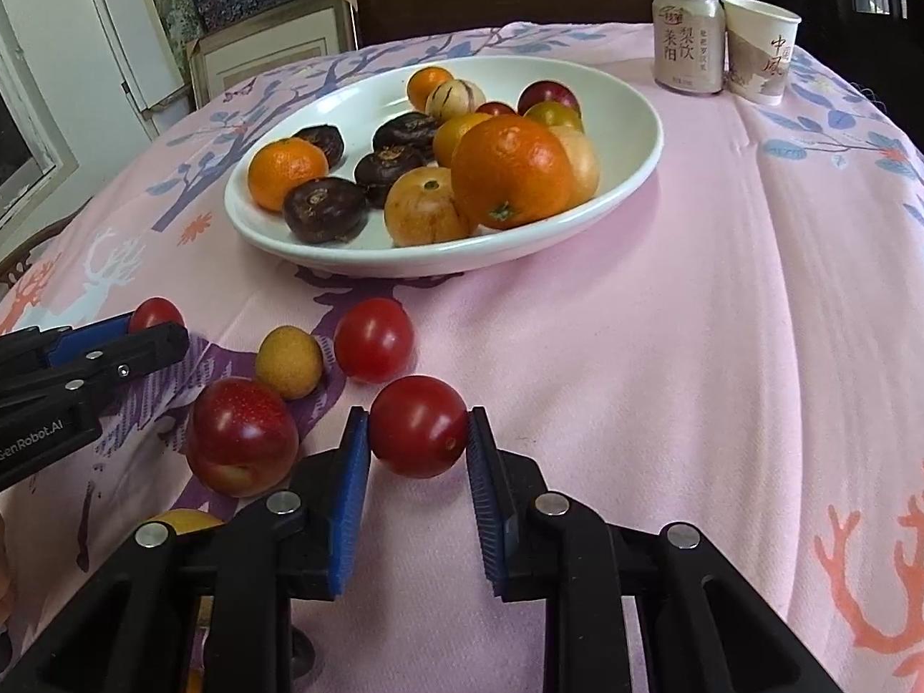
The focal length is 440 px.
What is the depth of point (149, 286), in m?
0.256
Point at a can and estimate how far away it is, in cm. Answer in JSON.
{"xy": [688, 19], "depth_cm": 23.8}
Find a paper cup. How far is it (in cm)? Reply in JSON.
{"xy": [748, 64], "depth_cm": 23.9}
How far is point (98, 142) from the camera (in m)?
1.018
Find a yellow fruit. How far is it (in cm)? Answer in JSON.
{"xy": [287, 365], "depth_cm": 15.4}
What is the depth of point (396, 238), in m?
0.184
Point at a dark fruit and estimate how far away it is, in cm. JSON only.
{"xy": [323, 210], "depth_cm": 20.5}
